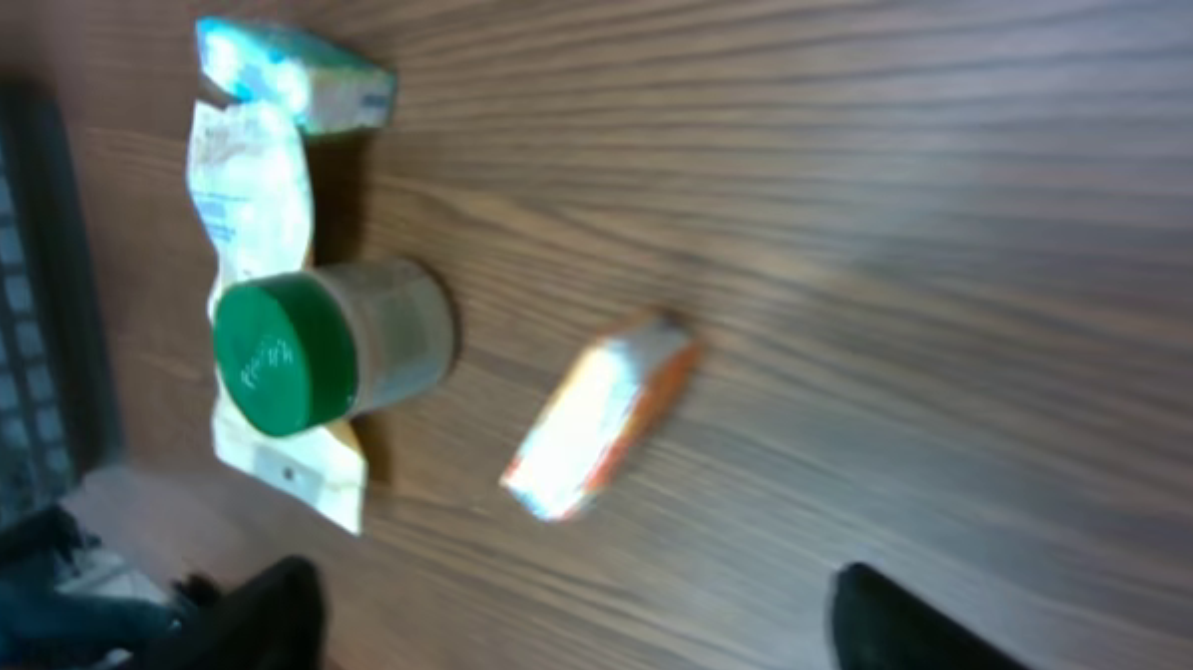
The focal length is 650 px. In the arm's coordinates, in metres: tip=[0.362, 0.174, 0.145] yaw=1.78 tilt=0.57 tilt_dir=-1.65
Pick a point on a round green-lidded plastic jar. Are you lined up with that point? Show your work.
Round green-lidded plastic jar: at (332, 335)
Spot straight below the gripper: (826, 356)
Offset right in the picture: about -0.173 m
Offset up in the picture: about -0.002 m
Picture right, in the arm's axes = (cos(yaw), sin(yaw)) = (cos(1.78), sin(1.78)) = (-0.208, 0.978)
Picture up, in the arm's axes = (-sin(yaw), cos(yaw)) = (-0.978, -0.208)
Move = offset right * picture right + offset up * picture up = -0.173 * (-0.208, 0.978) + (-0.002) * (-0.978, -0.208) = (0.038, -0.169) m
Goal = tip + move = (0.362, 0.174) + (0.038, -0.169) = (0.400, 0.005) m
Distance to move = sqrt(0.038^2 + (-0.169)^2) = 0.173 m
Lined up (within 0.02 m)? 0.173 >= 0.02, so no
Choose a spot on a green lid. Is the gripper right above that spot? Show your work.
Green lid: at (284, 339)
Spot straight below the gripper: (826, 356)
Offset right in the picture: about -0.184 m
Offset up in the picture: about -0.003 m
Picture right, in the arm's axes = (cos(yaw), sin(yaw)) = (cos(1.78), sin(1.78)) = (-0.208, 0.978)
Picture up, in the arm's axes = (-sin(yaw), cos(yaw)) = (-0.978, -0.208)
Move = offset right * picture right + offset up * picture up = -0.184 * (-0.208, 0.978) + (-0.003) * (-0.978, -0.208) = (0.041, -0.179) m
Goal = tip + move = (0.362, 0.174) + (0.041, -0.179) = (0.403, -0.005) m
Distance to move = sqrt(0.041^2 + (-0.179)^2) = 0.184 m
Lined up (within 0.02 m)? 0.184 >= 0.02, so no
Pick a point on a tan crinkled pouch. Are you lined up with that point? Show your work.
Tan crinkled pouch: at (248, 168)
Spot straight below the gripper: (826, 356)
Offset right in the picture: about -0.262 m
Offset up in the picture: about 0.062 m
Picture right, in the arm's axes = (cos(yaw), sin(yaw)) = (cos(1.78), sin(1.78)) = (-0.208, 0.978)
Picture up, in the arm's axes = (-sin(yaw), cos(yaw)) = (-0.978, -0.208)
Move = offset right * picture right + offset up * picture up = -0.262 * (-0.208, 0.978) + 0.062 * (-0.978, -0.208) = (-0.006, -0.269) m
Goal = tip + move = (0.362, 0.174) + (-0.006, -0.269) = (0.356, -0.095) m
Distance to move = sqrt((-0.006)^2 + (-0.269)^2) = 0.269 m
Lined up (within 0.02 m)? 0.269 >= 0.02, so no
